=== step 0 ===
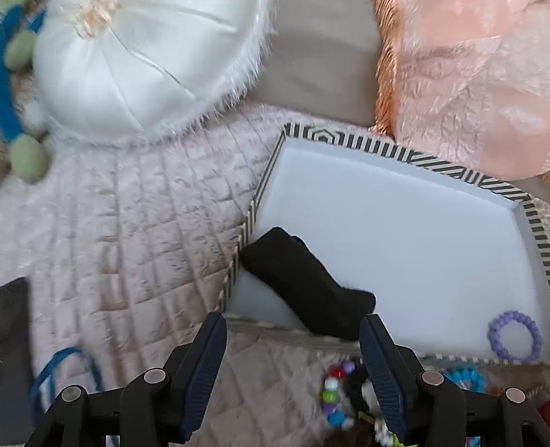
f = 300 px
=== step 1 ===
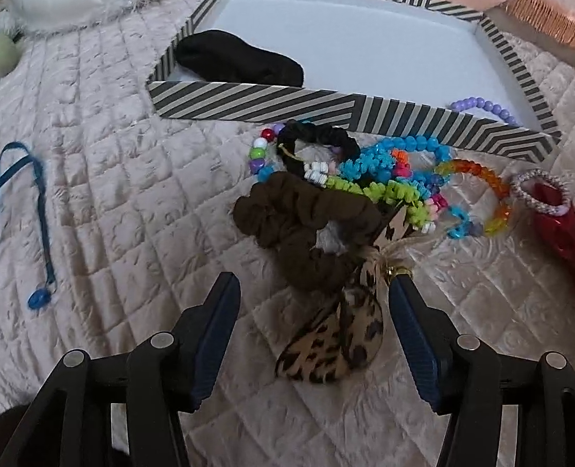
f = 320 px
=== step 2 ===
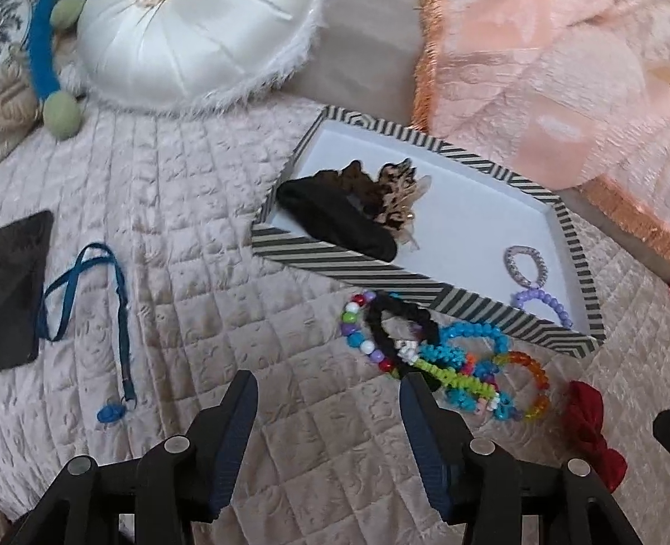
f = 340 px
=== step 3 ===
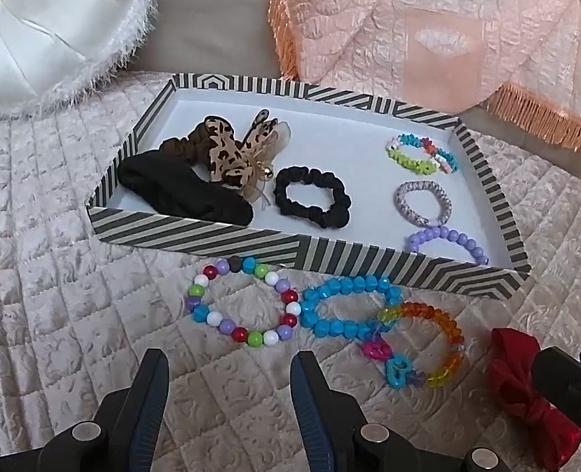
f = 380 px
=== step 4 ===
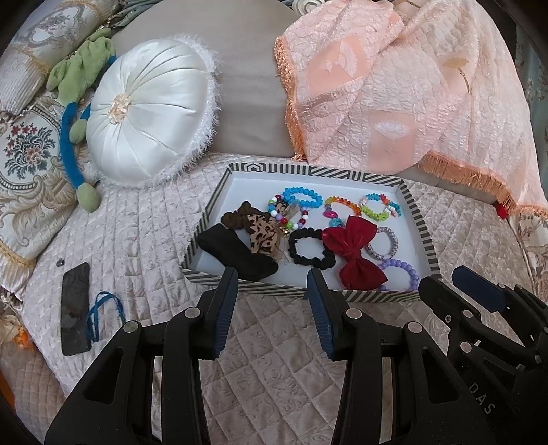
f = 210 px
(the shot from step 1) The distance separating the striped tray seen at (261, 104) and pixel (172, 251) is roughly 0.110 metres.
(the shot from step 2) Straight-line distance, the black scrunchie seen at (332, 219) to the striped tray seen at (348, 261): 0.034 metres.
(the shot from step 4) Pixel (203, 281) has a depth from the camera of 0.240 metres.
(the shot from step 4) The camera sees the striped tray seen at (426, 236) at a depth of 0.251 metres.
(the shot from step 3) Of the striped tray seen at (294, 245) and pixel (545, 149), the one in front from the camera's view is the striped tray seen at (294, 245).
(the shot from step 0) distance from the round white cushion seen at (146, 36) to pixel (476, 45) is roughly 0.388 metres
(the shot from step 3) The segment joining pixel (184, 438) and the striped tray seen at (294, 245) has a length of 0.133 metres.
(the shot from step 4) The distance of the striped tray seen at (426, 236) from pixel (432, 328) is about 0.134 metres.
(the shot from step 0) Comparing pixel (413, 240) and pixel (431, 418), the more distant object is pixel (413, 240).
